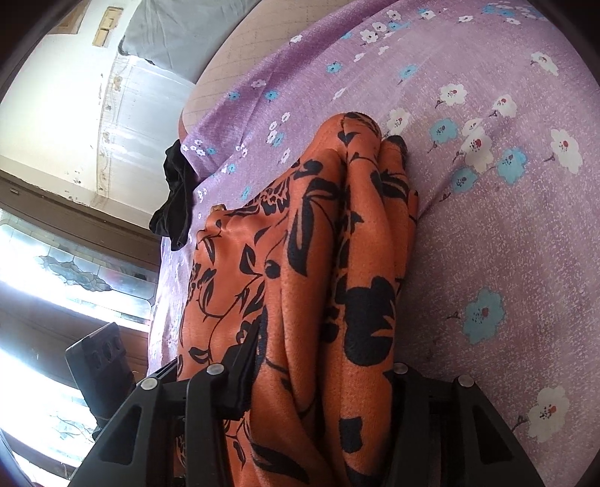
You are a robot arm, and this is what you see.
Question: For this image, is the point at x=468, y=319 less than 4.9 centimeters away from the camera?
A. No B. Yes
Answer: A

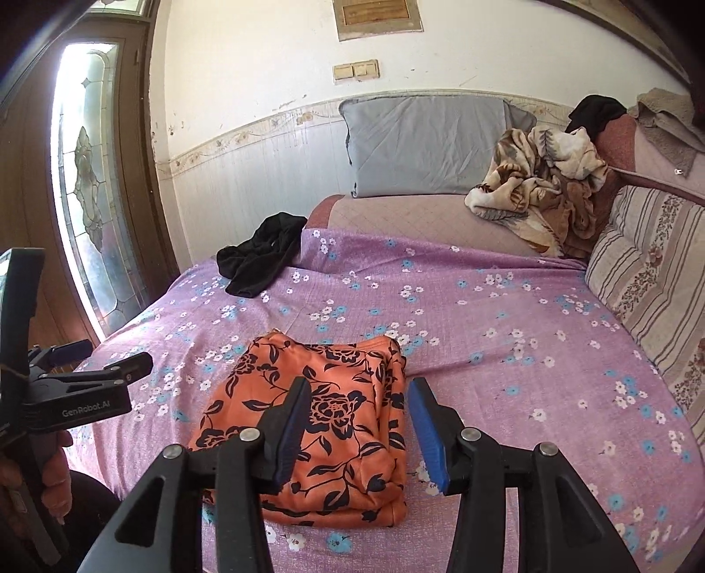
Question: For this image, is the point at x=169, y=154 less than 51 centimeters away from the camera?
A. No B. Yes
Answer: A

